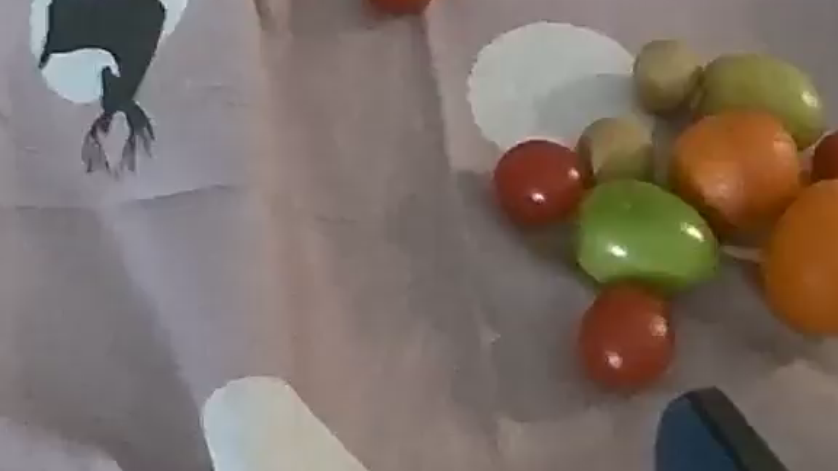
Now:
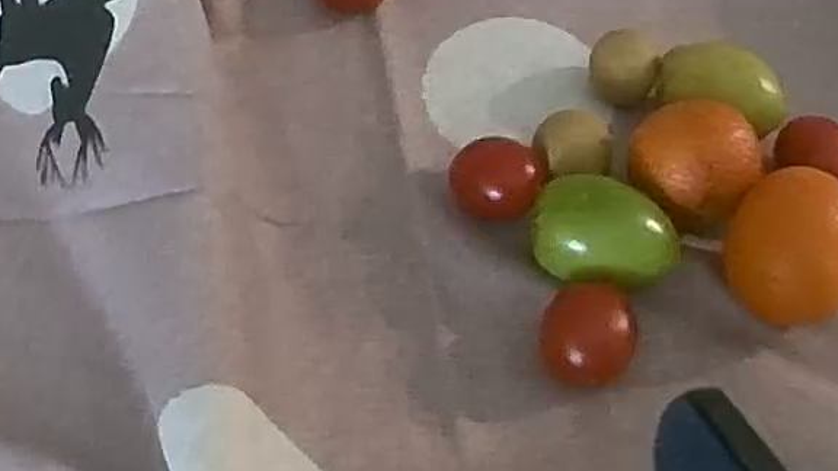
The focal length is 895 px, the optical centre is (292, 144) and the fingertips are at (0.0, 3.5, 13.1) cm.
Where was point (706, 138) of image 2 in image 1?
[747, 148]
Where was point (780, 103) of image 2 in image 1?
[820, 117]
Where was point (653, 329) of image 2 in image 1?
[691, 335]
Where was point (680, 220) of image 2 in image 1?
[719, 228]
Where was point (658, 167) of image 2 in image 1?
[699, 176]
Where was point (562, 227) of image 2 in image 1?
[604, 232]
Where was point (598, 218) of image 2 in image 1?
[640, 224]
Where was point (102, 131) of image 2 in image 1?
[151, 121]
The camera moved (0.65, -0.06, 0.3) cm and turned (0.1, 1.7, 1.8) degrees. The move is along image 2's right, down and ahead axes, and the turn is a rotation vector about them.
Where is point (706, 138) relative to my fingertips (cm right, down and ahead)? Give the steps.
Same point in image 1: (747, 148)
Lens distortion: too large to triangulate
Depth by eye ≈ 24.2 cm
Right of the camera ≈ 12.1 cm
Down from the camera ≈ -0.2 cm
From the fingertips = (right, down, depth) - fingertips = (12.1, -0.2, 24.2) - (0.0, 3.5, 13.1) = (12.1, -3.7, 11.1) cm
If I closed now, would that point be between the fingertips? no
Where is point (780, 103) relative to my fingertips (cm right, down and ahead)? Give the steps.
Same point in image 1: (820, 117)
Lens distortion: too large to triangulate
Depth by eye ≈ 26.3 cm
Right of the camera ≈ 16.0 cm
Down from the camera ≈ -1.3 cm
From the fingertips = (right, down, depth) - fingertips = (16.0, -1.3, 26.3) - (0.0, 3.5, 13.1) = (16.0, -4.8, 13.2) cm
If I closed now, would that point be between the fingertips? no
